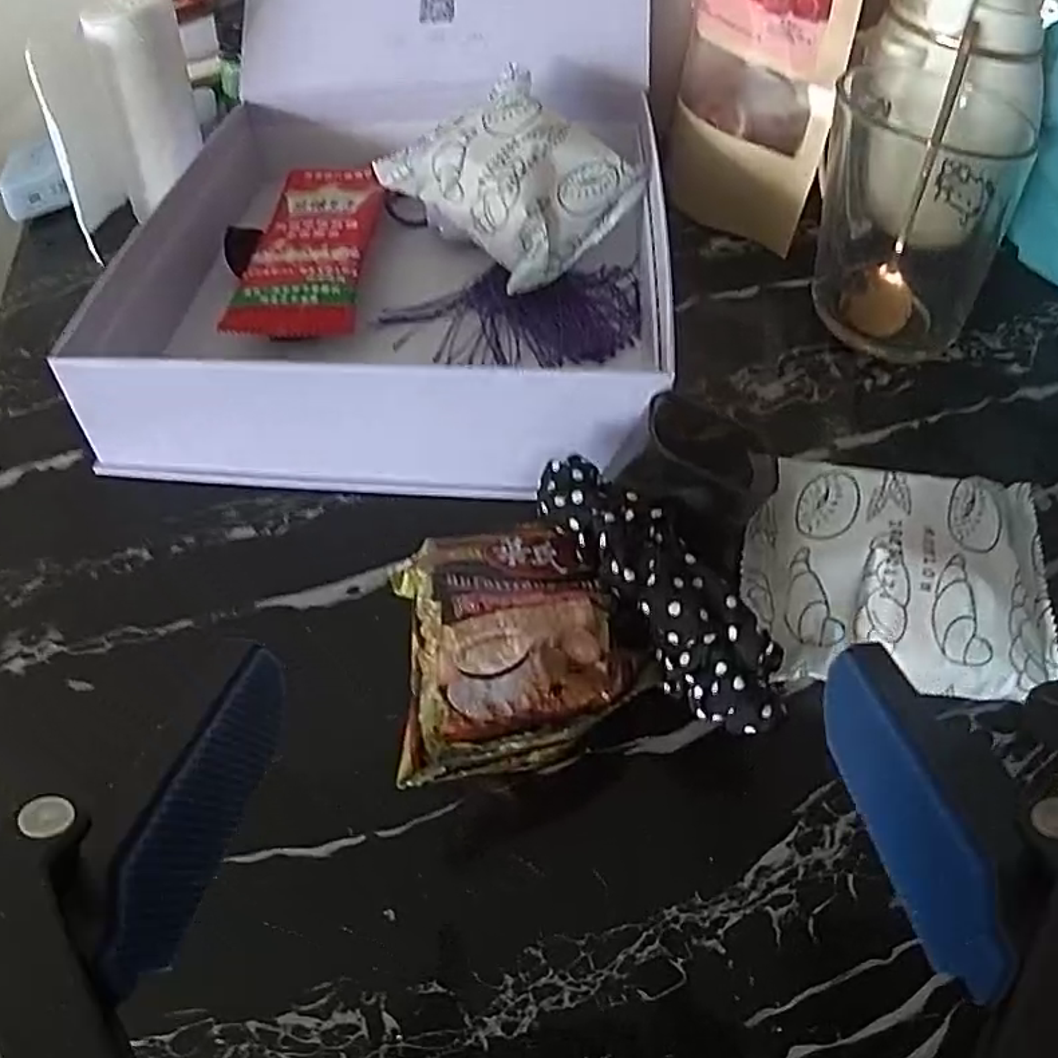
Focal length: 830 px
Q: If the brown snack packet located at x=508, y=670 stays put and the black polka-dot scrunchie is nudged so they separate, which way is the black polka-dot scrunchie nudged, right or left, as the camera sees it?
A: Right
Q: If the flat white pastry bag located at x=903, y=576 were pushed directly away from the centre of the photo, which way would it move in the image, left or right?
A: Right
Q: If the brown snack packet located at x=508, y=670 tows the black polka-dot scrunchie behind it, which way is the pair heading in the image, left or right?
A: Left
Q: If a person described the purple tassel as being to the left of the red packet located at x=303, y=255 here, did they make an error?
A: Yes
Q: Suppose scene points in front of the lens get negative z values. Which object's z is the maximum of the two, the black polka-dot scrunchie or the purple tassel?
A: The black polka-dot scrunchie
